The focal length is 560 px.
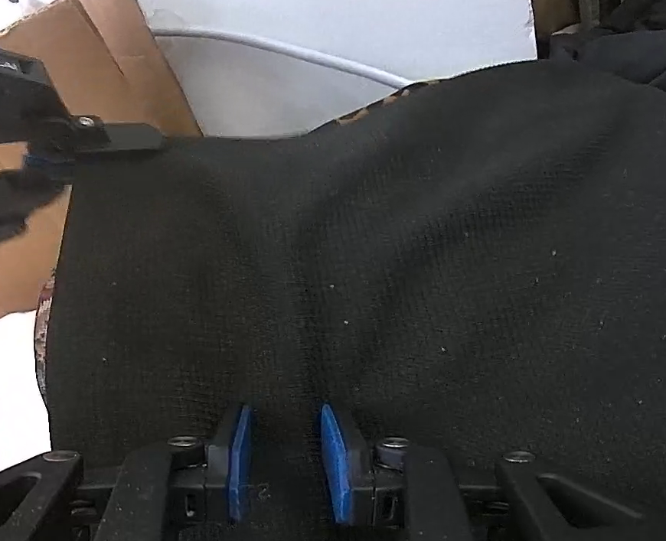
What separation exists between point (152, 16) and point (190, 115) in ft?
0.213

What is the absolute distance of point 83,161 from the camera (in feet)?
0.669

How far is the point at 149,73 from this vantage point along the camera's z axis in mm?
292

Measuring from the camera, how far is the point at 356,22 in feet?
0.981

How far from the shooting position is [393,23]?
30.0 centimetres

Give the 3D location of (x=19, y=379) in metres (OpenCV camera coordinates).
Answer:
(-0.211, 0.073, 0.338)

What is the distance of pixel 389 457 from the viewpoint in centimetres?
9.3

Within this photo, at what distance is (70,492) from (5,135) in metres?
0.158

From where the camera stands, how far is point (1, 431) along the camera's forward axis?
312mm

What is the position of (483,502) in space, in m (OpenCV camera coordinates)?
(0.024, 0.036, 0.081)

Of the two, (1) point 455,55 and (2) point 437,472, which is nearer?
(2) point 437,472

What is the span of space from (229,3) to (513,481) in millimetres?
291

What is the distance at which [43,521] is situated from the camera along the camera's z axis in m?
0.060

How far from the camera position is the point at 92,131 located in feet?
0.672

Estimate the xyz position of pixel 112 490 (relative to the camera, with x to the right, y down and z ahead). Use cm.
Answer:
(-3.0, 3.1, 7.0)

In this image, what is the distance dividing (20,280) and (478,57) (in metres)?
0.376

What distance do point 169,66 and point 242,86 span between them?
45mm

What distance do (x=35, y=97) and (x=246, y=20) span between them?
0.154 metres

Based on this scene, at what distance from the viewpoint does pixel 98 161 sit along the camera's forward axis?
205 millimetres

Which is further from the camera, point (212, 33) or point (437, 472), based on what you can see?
point (212, 33)
